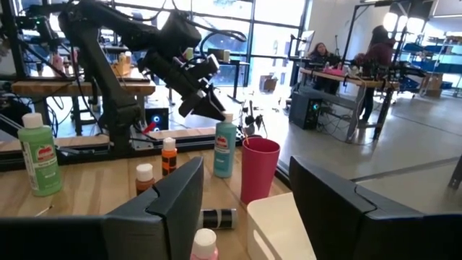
Prompt: whats the distance gripper tips -> the cup near (258,144)
[centimetres]
Response: approx 39.7 centimetres

